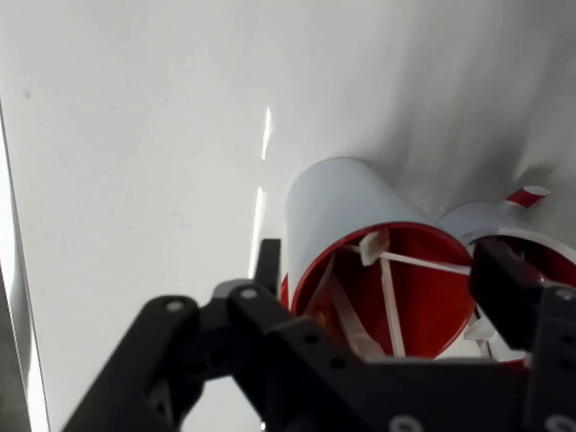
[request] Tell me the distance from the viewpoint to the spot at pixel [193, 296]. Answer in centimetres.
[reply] 32 cm
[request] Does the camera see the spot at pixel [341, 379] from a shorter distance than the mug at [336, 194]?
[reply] yes
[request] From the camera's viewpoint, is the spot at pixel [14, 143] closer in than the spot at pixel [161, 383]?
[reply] no
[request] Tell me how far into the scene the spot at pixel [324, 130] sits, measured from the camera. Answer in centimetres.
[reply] 28 cm
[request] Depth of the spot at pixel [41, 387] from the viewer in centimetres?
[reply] 35 cm
